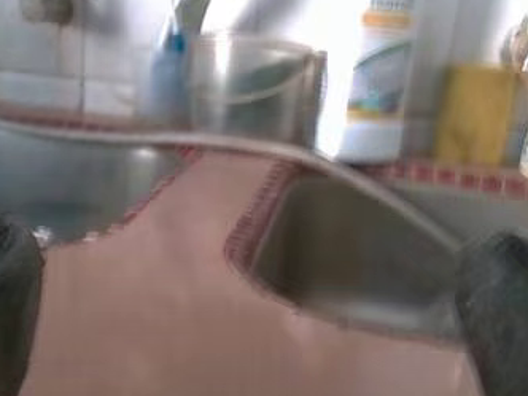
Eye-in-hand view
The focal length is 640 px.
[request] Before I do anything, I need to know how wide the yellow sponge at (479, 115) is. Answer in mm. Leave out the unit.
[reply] 67
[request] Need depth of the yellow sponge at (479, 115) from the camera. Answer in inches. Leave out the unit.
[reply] 23.3
